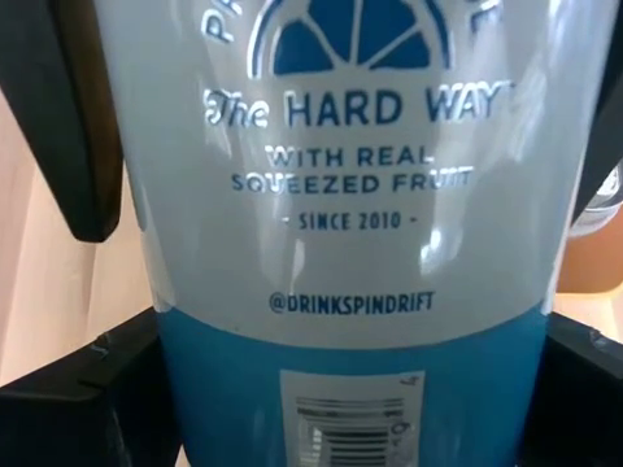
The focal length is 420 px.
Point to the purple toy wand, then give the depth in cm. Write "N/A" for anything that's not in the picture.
N/A
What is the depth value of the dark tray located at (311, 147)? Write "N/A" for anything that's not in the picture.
N/A
